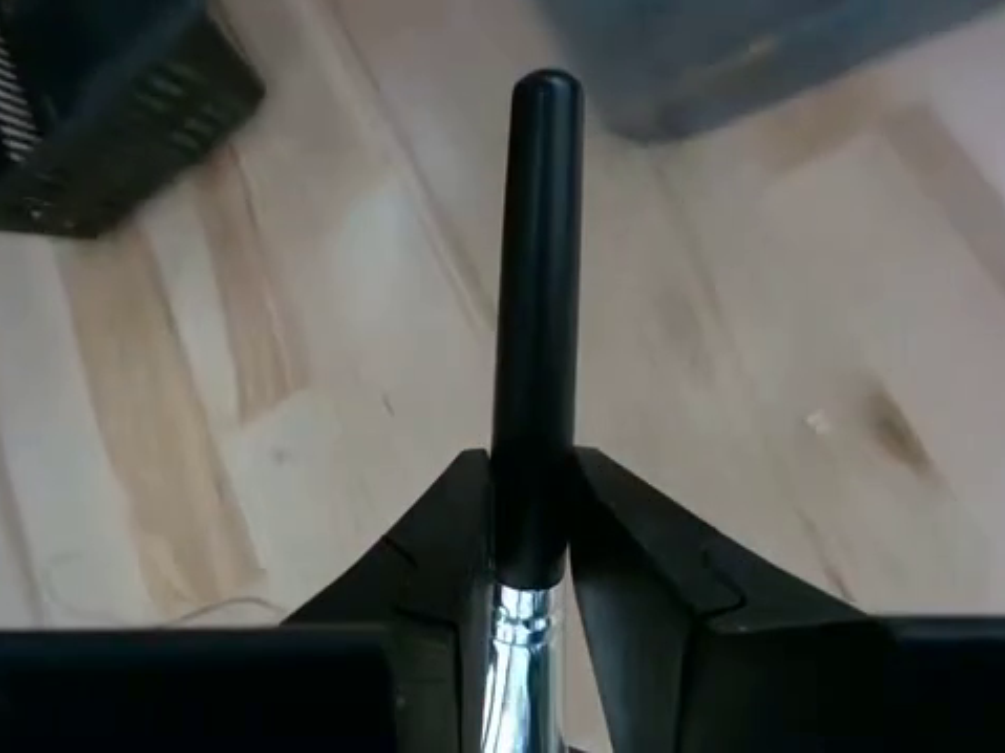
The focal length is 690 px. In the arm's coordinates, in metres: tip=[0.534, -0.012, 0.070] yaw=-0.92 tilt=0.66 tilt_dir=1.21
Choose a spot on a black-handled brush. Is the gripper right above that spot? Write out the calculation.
Black-handled brush: pixel (538, 248)
Where the gripper would land: (545, 492)
Error right in the picture ≈ 0.005 m
Error up in the picture ≈ 0.034 m
Picture right, in the arm's axes = (cos(yaw), sin(yaw)) = (cos(-0.92), sin(-0.92)) = (0.606, -0.796)
Picture up, in the arm's axes = (-sin(yaw), cos(yaw)) = (0.796, 0.606)
Move = error right · picture right + error up · picture up = 0.005 · (0.606, -0.796) + 0.034 · (0.796, 0.606) = (0.030, 0.017) m
Target = tip + move = (0.534, -0.012) + (0.030, 0.017) = (0.564, 0.005) m
Length of the move = √(0.030² + 0.017²) = 0.034 m
Lined up (within 0.02 m)? 0.034 ≥ 0.02, so no
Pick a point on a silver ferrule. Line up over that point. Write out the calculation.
Silver ferrule: pixel (523, 615)
Where the gripper would land: (545, 492)
Error right in the picture ≈ -0.003 m
Error up in the picture ≈ -0.018 m
Picture right, in the arm's axes = (cos(yaw), sin(yaw)) = (cos(-0.92), sin(-0.92)) = (0.606, -0.796)
Picture up, in the arm's axes = (-sin(yaw), cos(yaw)) = (0.796, 0.606)
Move = error right · picture right + error up · picture up = -0.003 · (0.606, -0.796) + (-0.018) · (0.796, 0.606) = (-0.016, -0.009) m
Target = tip + move = (0.534, -0.012) + (-0.016, -0.009) = (0.518, -0.021) m
Length of the move = √((-0.016)² + (-0.009)²) = 0.018 m
Lined up to begin with (within 0.02 m)? 0.018 < 0.02, so yes
